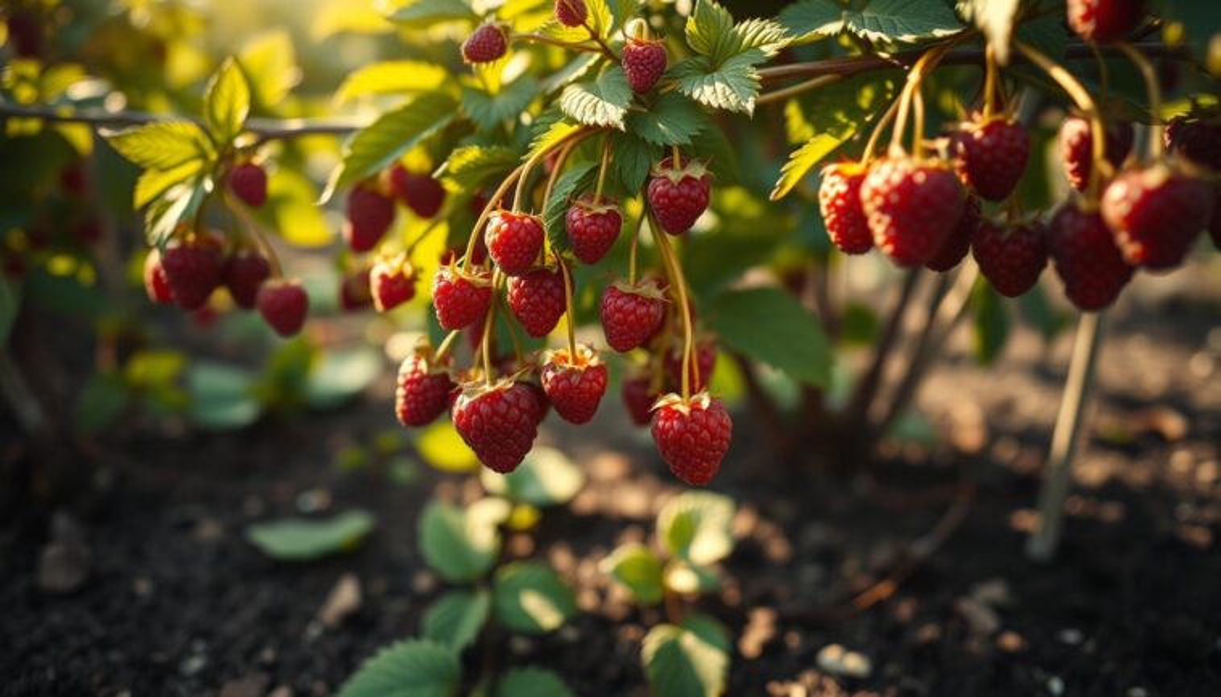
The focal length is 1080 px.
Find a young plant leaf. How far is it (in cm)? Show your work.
Position in the image: (310, 535)
Edges: (252, 543), (372, 528)
Span in the image = √((372 - 252)² + (543 - 528)²) = 121 px
True span ≈ 4.6 cm
Distance = focal length × true span / span in the image = 1080 × 4.6 / 121 = 41.1 cm
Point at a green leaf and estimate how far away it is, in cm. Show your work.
Position in the image: (392, 137)
Edges: (322, 195), (451, 97)
Span in the image = √((451 - 322)² + (195 - 97)²) = 162 px
True span ≈ 4.3 cm
Distance = focal length × true span / span in the image = 1080 × 4.3 / 162 = 28.7 cm
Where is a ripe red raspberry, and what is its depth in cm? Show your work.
Position in the image: (910, 206)
Edges: (909, 264), (912, 158)
Span in the image = √((912 - 909)² + (264 - 158)²) = 106 px
True span ≈ 2.2 cm
Distance = focal length × true span / span in the image = 1080 × 2.2 / 106 = 22.4 cm
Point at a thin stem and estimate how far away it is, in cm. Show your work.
Position in the image: (1065, 438)
Edges: (1039, 560), (1094, 313)
Span in the image = √((1094 - 1039)² + (560 - 313)²) = 253 px
True span ≈ 8.7 cm
Distance = focal length × true span / span in the image = 1080 × 8.7 / 253 = 37.1 cm
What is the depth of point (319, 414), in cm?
53.2
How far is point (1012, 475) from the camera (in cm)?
45.9
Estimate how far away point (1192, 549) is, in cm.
39.3
